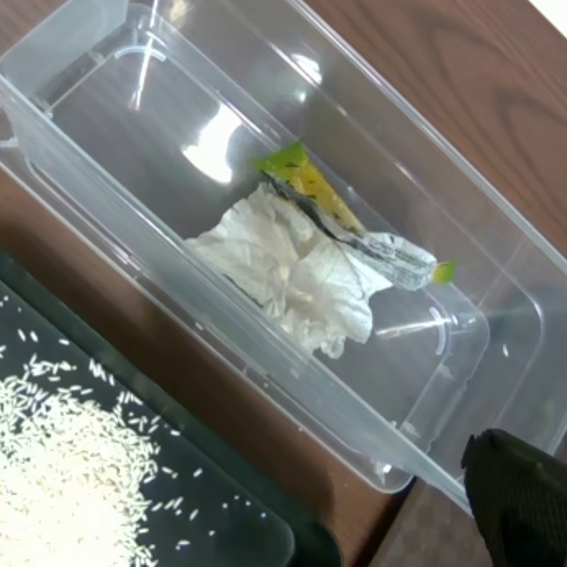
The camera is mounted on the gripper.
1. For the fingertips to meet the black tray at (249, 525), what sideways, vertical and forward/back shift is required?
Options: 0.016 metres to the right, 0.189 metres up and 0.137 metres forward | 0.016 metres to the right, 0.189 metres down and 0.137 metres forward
0.016 metres to the right, 0.189 metres down and 0.137 metres forward
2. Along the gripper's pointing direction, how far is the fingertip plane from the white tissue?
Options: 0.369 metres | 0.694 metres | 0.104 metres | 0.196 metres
0.196 metres
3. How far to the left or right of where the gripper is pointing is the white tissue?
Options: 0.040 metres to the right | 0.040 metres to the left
0.040 metres to the right
